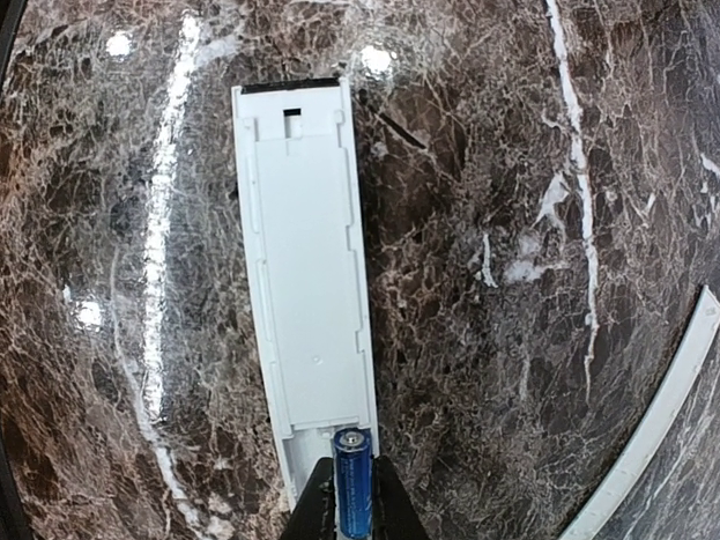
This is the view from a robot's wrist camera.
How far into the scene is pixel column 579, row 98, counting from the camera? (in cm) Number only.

12

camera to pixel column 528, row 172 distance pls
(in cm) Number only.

12

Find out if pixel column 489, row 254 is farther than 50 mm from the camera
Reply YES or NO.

YES

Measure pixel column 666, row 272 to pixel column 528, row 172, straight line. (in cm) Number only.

9

